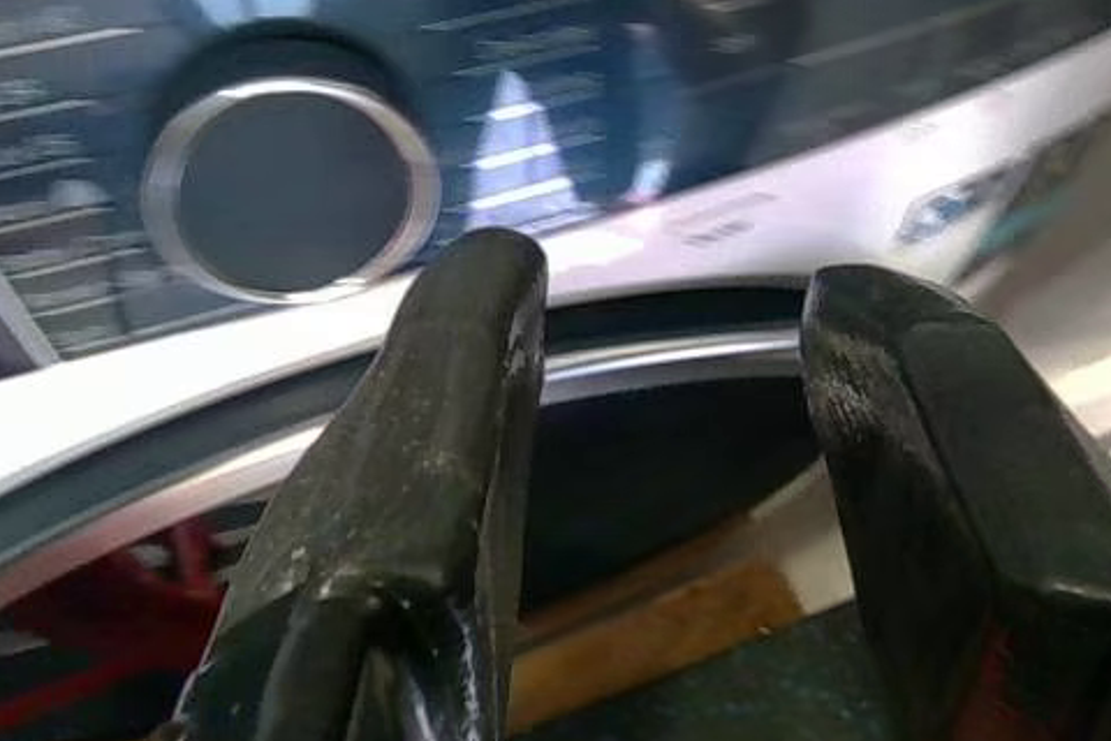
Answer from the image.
What's the actual width across the round dial?
5.5 cm
Depth reading at the round dial?
18.0 cm
